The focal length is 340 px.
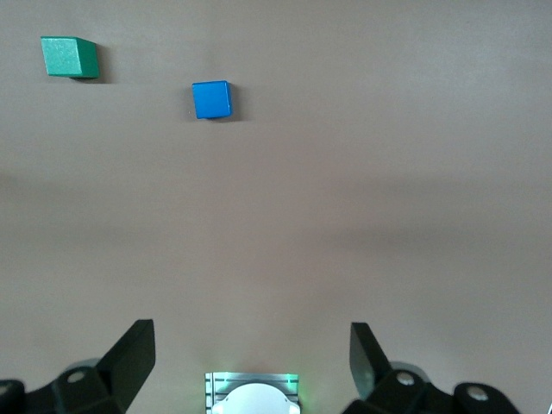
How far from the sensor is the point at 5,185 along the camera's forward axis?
0.548 m

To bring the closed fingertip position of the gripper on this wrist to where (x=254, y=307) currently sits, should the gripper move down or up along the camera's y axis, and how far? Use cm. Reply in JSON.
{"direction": "down", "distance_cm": 12.8}

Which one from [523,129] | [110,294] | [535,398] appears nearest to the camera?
[523,129]

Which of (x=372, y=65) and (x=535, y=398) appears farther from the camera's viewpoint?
(x=535, y=398)

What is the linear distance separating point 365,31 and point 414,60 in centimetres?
8.8

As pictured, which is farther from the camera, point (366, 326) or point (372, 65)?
point (372, 65)

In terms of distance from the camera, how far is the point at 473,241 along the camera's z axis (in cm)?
60.2

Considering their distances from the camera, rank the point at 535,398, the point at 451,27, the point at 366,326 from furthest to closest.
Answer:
the point at 535,398 > the point at 451,27 > the point at 366,326

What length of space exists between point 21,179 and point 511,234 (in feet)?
2.804

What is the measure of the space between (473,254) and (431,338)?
0.192 metres

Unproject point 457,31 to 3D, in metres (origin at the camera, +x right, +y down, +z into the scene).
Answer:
(0.269, -0.265, 0.496)

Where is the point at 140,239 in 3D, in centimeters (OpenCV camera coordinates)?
(-24.2, 5.4, 58.4)

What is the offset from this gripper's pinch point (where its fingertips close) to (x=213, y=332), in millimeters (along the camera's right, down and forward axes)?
(-115, 182, 483)

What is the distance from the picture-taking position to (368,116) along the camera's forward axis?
1.738ft

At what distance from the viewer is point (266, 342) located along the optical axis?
2.157ft

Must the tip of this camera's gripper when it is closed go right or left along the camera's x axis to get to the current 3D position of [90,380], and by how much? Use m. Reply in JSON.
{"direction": "left", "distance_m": 0.049}

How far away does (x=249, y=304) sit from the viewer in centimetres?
63.0

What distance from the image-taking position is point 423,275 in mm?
621

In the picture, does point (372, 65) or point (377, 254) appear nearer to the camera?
point (372, 65)

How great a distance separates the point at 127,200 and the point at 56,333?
0.318 m

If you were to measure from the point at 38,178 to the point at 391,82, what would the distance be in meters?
0.590

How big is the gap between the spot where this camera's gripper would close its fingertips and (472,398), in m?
0.096

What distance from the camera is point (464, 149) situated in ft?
1.805

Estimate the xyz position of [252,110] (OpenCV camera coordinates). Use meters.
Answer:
(-0.041, -0.153, 0.523)

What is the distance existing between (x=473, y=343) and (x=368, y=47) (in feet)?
1.986

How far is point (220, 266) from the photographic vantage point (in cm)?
60.3

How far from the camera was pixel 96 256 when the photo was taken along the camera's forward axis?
592 millimetres
